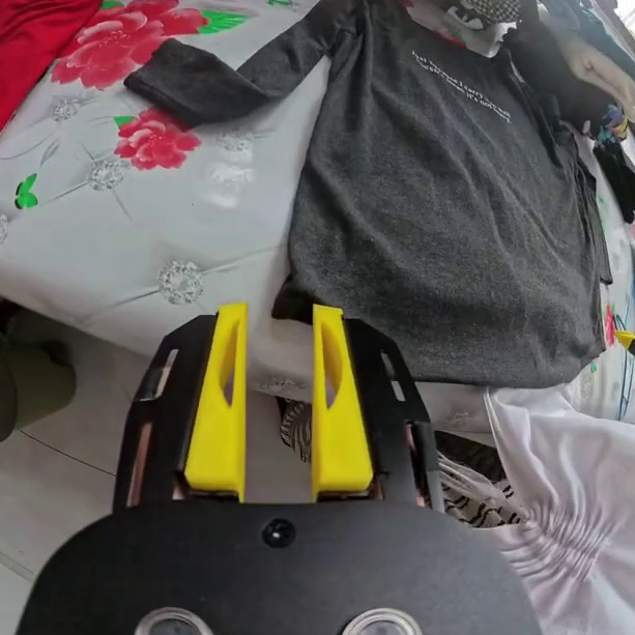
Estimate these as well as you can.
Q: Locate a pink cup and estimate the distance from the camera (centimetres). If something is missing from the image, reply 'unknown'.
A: unknown
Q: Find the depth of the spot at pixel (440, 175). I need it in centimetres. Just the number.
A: 28.0
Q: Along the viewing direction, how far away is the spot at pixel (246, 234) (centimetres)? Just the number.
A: 21.5
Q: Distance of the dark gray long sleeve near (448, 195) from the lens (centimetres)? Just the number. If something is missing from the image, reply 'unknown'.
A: 28.1
